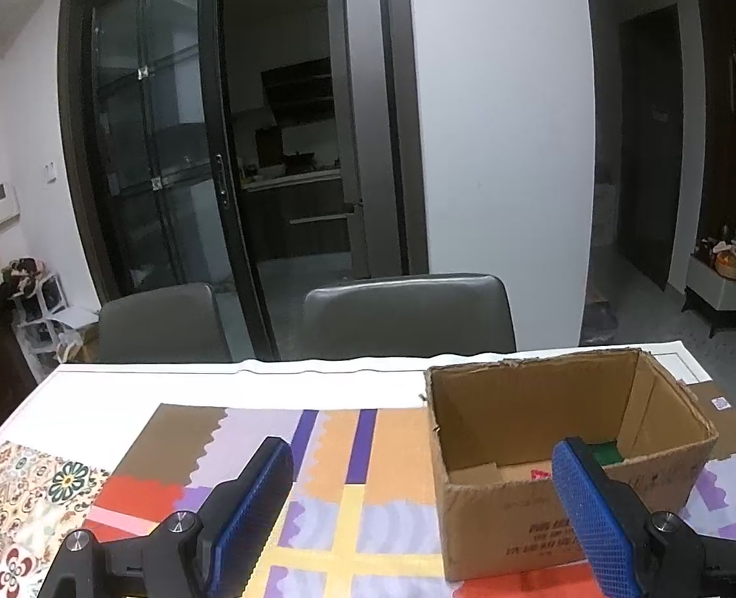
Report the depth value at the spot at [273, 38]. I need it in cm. 288.0 centimeters.
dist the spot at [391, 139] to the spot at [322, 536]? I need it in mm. 1256 millimeters.
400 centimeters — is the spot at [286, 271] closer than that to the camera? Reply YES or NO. YES.
